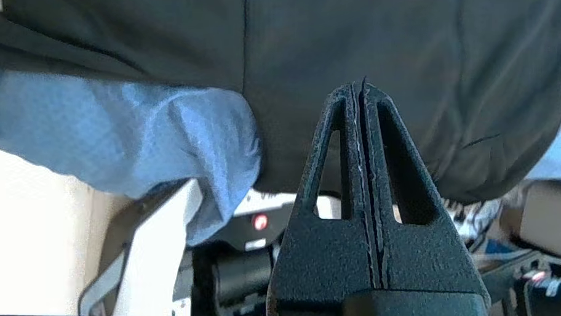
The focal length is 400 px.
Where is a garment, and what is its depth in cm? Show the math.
Pixel: (131, 135)
Opposite edges: (16, 72), (250, 187)
Span in pixels = √((250 − 16)² + (187 − 72)²) = 261 px
Real span ≈ 19.6 cm
Depth = focal length × real span / span in pixels = 400 × 19.6 / 261 = 30.0 cm
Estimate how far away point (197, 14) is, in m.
0.282
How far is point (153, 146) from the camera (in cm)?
29.2
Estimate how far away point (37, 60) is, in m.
0.268
